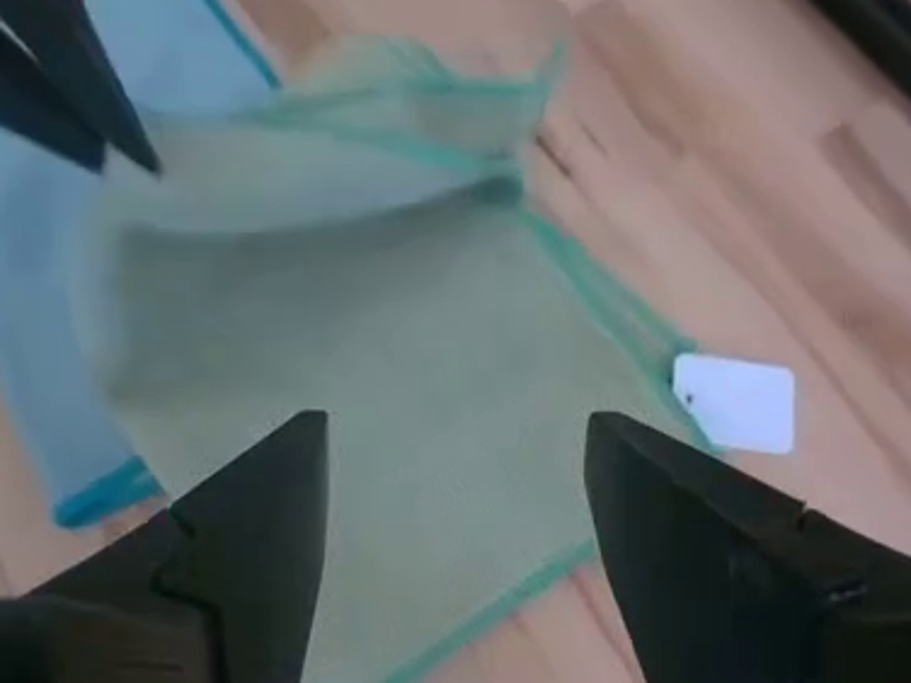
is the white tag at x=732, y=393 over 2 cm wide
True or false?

true

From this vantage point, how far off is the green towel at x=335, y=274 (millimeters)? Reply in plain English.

The distance between the lens and the green towel at x=335, y=274 is 355 mm.

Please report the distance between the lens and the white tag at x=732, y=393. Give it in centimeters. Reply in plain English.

The depth of the white tag at x=732, y=393 is 31.9 cm.

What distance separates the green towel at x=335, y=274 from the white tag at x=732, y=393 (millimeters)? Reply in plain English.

distance from the green towel at x=335, y=274 to the white tag at x=732, y=393 is roughly 175 mm

